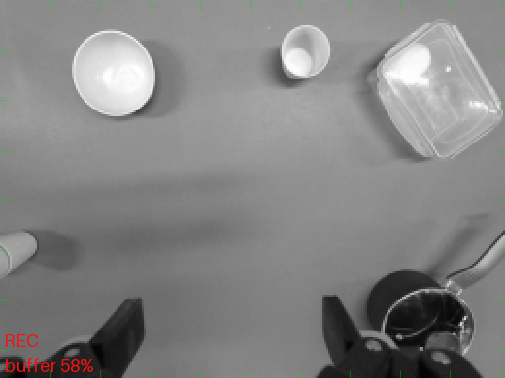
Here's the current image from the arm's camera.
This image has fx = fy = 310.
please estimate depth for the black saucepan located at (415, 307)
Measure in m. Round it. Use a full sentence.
From the lens, the black saucepan located at (415, 307) is about 0.60 meters away.
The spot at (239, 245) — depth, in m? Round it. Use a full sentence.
The distance from the camera to the spot at (239, 245) comes out to 0.60 meters.
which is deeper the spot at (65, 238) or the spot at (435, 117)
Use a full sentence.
From the camera's viewpoint, the farther of the spot at (65, 238) and the spot at (435, 117) is the spot at (65, 238).
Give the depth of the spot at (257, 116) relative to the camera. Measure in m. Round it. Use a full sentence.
The z-distance from the camera to the spot at (257, 116) is 0.56 meters.
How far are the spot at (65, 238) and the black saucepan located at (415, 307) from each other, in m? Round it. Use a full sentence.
Taking depth into account, the spot at (65, 238) and the black saucepan located at (415, 307) are 0.71 meters apart.
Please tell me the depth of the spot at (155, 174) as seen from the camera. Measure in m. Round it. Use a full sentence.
Looking through the camera, the spot at (155, 174) is about 0.57 meters away.
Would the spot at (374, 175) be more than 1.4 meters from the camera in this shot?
No.
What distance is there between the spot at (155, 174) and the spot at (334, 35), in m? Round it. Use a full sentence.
Taking depth into account, the spot at (155, 174) and the spot at (334, 35) are 0.41 meters apart.
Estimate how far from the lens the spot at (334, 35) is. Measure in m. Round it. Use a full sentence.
Measured from the camera, the spot at (334, 35) is 0.53 meters away.
